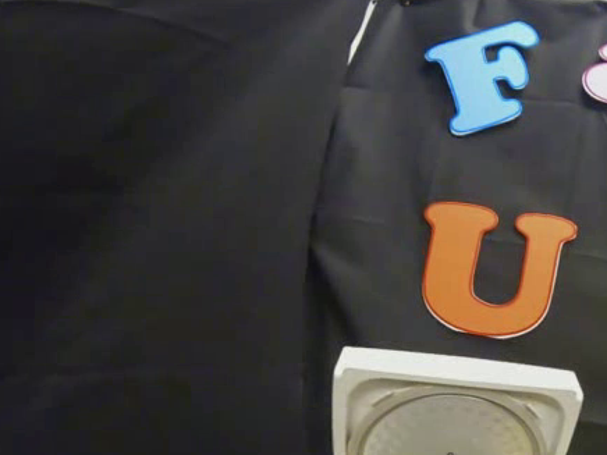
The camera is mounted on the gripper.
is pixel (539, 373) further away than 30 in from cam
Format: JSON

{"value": false}

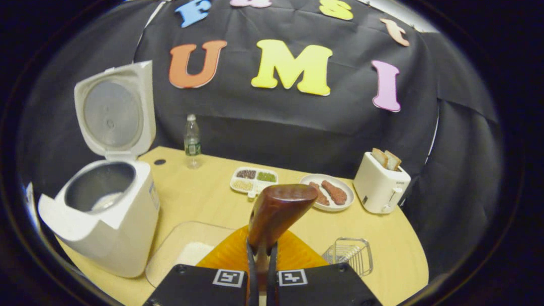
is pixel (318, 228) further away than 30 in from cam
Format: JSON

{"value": false}

